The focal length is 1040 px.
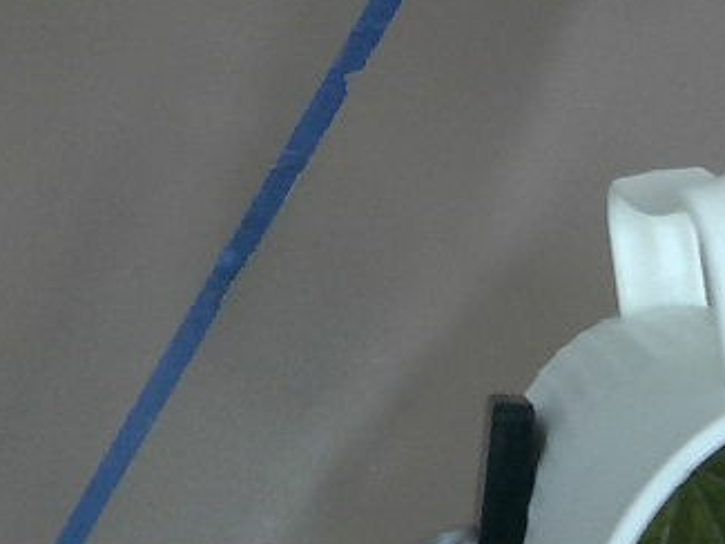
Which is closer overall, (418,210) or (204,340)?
(418,210)

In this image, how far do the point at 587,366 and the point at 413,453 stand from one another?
0.784 ft

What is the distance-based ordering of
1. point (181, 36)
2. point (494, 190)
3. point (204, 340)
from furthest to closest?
point (204, 340), point (494, 190), point (181, 36)

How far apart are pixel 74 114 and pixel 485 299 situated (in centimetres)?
15.8

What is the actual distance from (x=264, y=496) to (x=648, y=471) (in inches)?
11.75

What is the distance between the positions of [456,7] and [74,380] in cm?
20.2

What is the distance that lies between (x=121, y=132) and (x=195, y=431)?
127mm

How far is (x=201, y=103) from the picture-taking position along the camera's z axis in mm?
353

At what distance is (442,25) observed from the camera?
337 mm

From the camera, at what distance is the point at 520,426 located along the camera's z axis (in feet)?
0.609

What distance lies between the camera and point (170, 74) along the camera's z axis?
0.348 meters

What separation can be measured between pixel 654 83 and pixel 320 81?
0.376ft

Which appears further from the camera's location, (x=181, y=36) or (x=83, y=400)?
(x=83, y=400)

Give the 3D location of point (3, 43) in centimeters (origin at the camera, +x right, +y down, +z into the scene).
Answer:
(-11.4, -7.4, 34.4)

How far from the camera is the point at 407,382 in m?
0.410

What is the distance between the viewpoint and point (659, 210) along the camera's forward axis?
18.8 cm

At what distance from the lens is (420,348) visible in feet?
1.320

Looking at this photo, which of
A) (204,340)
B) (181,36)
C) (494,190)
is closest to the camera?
(181,36)

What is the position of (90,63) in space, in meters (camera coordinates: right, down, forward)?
(-0.088, -0.068, 0.347)

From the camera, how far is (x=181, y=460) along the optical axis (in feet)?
1.410

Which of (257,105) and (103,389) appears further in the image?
(103,389)

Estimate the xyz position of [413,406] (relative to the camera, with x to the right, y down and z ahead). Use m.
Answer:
(0.021, 0.053, 0.416)

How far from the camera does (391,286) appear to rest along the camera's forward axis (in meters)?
0.389
